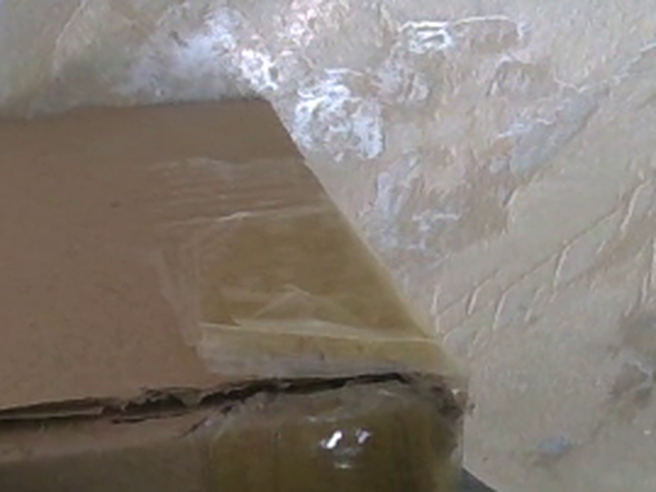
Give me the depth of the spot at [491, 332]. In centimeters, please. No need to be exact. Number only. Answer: 22
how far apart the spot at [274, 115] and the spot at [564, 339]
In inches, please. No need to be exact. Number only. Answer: 4
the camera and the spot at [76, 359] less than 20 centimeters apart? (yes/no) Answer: yes
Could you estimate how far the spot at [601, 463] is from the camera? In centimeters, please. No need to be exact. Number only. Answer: 25
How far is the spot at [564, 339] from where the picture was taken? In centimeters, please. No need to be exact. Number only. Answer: 23
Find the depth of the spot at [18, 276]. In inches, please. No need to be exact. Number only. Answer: 4
